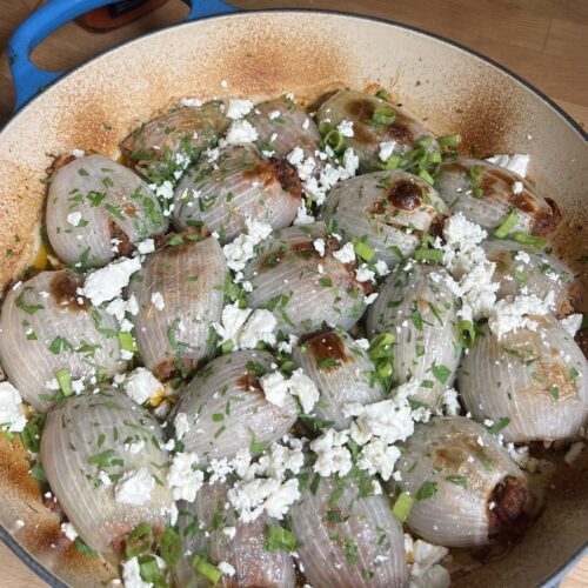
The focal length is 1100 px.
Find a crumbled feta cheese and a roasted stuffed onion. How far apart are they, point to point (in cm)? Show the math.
Crumbled feta cheese: at (109, 280), depth: about 54.8 cm
Roasted stuffed onion: at (106, 467), depth: about 50.0 cm
Difference in the image plane: about 8.6 cm
Depth difference = 54.8 - 50.0 = 4.8 cm
Total distance = sqrt(difference in the image plane^2 + depth difference^2) = sqrt(8.6^2 + 4.8^2) = 9.8 cm
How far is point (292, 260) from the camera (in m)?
0.559
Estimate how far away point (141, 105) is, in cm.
63.7
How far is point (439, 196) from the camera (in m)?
0.600
